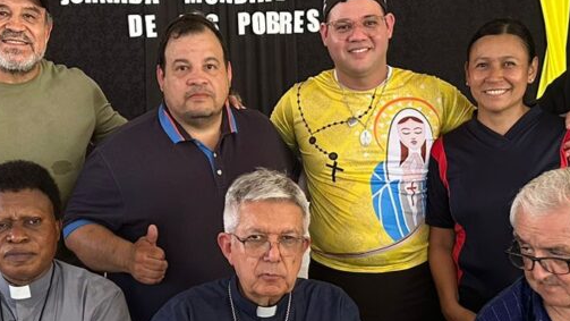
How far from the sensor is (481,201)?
298 cm

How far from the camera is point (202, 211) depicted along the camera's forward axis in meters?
2.94

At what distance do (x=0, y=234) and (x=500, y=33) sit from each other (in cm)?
159

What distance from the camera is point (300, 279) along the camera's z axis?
2.48 m

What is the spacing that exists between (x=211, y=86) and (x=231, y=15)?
4.33m

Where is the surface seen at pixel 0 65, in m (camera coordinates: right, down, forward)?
(-0.94, -0.31, 3.23)

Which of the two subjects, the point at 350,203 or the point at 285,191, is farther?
the point at 350,203

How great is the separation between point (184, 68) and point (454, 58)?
4.80m

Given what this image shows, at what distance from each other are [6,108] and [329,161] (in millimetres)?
1078

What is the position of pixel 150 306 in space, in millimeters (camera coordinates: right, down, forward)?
(-412, 446, 2940)

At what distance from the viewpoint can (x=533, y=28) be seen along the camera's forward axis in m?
7.50

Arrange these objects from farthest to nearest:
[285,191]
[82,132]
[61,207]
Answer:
[82,132] → [61,207] → [285,191]

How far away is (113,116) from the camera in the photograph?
348 centimetres

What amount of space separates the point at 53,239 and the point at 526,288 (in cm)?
124

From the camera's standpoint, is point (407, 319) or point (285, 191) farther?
point (407, 319)

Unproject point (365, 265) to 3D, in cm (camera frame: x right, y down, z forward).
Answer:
(26, 34, 316)

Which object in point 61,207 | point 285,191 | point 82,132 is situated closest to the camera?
point 285,191

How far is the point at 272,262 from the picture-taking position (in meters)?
2.28

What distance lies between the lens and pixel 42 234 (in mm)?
2566

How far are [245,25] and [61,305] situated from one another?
15.8 feet

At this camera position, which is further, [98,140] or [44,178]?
[98,140]

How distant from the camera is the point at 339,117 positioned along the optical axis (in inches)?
127

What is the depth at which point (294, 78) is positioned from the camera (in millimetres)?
7241
